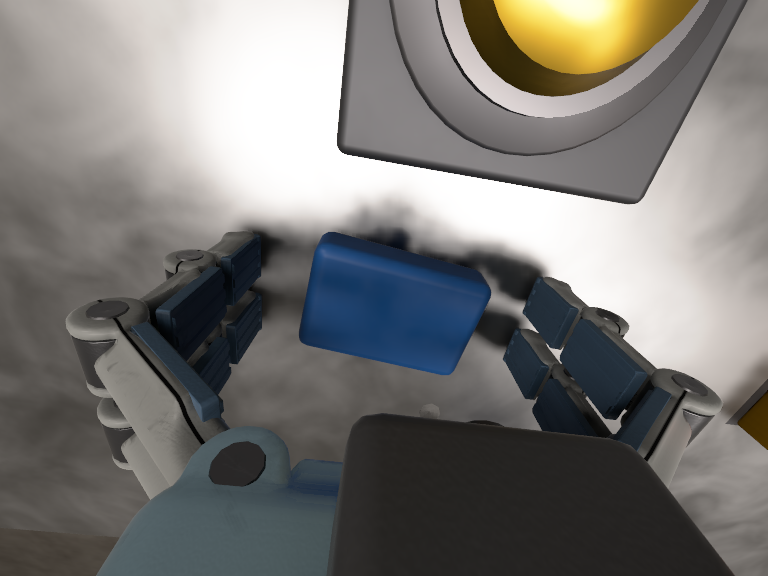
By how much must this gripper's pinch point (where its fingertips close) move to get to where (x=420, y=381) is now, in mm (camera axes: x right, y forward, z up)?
(16, 29, -45)

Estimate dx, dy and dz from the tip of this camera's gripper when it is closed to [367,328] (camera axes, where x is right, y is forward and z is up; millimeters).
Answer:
(-12, -14, -10)

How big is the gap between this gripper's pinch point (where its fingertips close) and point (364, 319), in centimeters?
2.1

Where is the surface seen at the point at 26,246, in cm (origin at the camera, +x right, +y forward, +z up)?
(-15.8, 14.2, 1.8)

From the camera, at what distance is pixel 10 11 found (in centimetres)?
10.5

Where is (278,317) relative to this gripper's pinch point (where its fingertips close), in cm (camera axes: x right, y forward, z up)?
(-5.7, 1.0, -0.8)

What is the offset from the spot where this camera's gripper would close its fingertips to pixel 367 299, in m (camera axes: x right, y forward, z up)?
(-0.011, -0.020, 0.002)

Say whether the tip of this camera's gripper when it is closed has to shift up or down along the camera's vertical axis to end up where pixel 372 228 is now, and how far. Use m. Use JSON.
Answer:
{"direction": "up", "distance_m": 0.032}

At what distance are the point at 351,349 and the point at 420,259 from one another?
0.049m

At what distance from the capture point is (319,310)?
5.19 inches

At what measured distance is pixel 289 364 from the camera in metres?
0.173

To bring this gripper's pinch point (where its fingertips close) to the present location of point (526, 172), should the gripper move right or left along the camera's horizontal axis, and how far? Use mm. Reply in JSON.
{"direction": "right", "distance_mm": 48}

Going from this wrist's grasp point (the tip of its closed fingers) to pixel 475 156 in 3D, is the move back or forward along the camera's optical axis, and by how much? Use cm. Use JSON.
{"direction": "back", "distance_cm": 3.4}

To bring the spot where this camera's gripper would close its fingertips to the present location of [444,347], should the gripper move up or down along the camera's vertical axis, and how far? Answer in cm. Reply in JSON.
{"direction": "down", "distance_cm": 1.9}

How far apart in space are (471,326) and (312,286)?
6.8 cm

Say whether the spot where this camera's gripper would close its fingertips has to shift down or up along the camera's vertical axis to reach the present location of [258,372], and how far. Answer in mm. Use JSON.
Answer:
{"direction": "down", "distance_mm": 39}

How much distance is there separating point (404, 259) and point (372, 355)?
0.045m

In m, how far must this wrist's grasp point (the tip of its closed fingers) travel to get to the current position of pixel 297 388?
0.080

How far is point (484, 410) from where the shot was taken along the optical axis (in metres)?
0.190

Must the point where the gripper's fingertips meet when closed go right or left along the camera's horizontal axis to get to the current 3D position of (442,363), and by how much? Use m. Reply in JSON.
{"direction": "right", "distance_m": 0.022}
